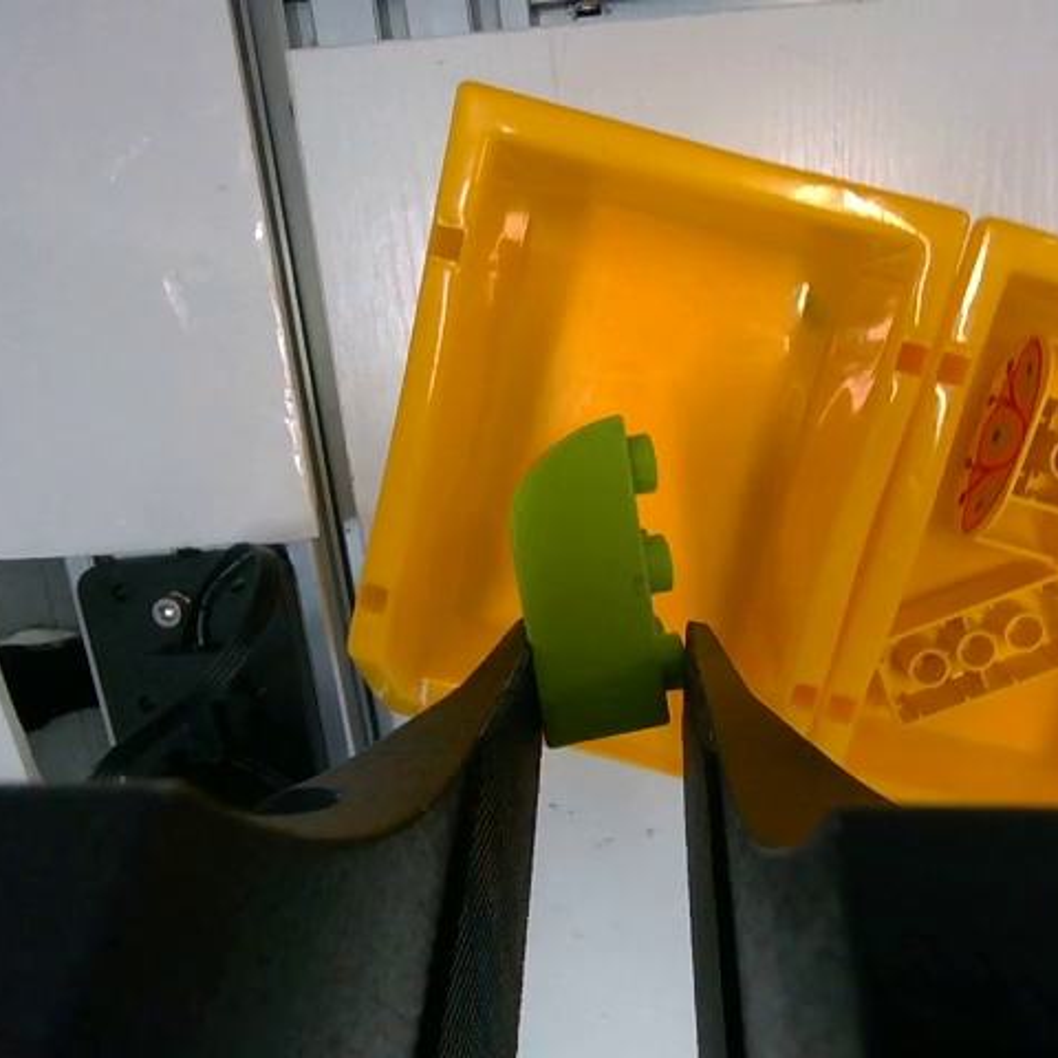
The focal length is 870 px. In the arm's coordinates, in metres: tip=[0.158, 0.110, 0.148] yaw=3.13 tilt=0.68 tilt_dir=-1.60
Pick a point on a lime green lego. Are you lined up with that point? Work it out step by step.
Lime green lego: at (594, 578)
Spot straight below the gripper: (617, 636)
Offset right in the picture ≈ -0.003 m
Offset up in the picture ≈ 0.014 m
Picture right, in the arm's axes = (cos(yaw), sin(yaw)) = (cos(3.13), sin(3.13)) = (-1.000, 0.012)
Picture up, in the arm's axes = (-sin(yaw), cos(yaw)) = (-0.012, -1.000)
Move = offset right × picture right + offset up × picture up = -0.003 × (-1.000, 0.012) + 0.014 × (-0.012, -1.000) = (0.003, -0.014) m
New position = tip + move = (0.158, 0.110) + (0.003, -0.014) = (0.161, 0.096) m
Length of the move = √(0.003² + (-0.014)²) = 0.014 m
Lined up (within 0.02 m)? 0.014 < 0.02, so yes
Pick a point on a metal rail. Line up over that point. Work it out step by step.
Metal rail: at (303, 331)
Spot straight below the gripper: (617, 636)
Offset right in the picture ≈ -0.109 m
Offset up in the picture ≈ 0.056 m
Picture right, in the arm's axes = (cos(yaw), sin(yaw)) = (cos(3.13), sin(3.13)) = (-1.000, 0.012)
Picture up, in the arm's axes = (-sin(yaw), cos(yaw)) = (-0.012, -1.000)
Move = offset right × picture right + offset up × picture up = -0.109 × (-1.000, 0.012) + 0.056 × (-0.012, -1.000) = (0.108, -0.057) m
New position = tip + move = (0.158, 0.110) + (0.108, -0.057) = (0.266, 0.053) m
Length of the move = √(0.108² + (-0.057)²) = 0.122 m
Lined up before the move (within 0.02 m)? 0.122 ≥ 0.02, so no
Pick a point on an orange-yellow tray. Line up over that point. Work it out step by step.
Orange-yellow tray: at (677, 181)
Spot straight below the gripper: (617, 636)
Offset right in the picture ≈ 0.011 m
Offset up in the picture ≈ 0.086 m
Picture right, in the arm's axes = (cos(yaw), sin(yaw)) = (cos(3.13), sin(3.13)) = (-1.000, 0.012)
Picture up, in the arm's axes = (-sin(yaw), cos(yaw)) = (-0.012, -1.000)
Move = offset right × picture right + offset up × picture up = 0.011 × (-1.000, 0.012) + 0.086 × (-0.012, -1.000) = (-0.012, -0.086) m
New position = tip + move = (0.158, 0.110) + (-0.012, -0.086) = (0.146, 0.024) m
Length of the move = √((-0.012)² + (-0.086)²) = 0.087 m
Lined up before the move (within 0.02 m)? 0.087 ≥ 0.02, so no
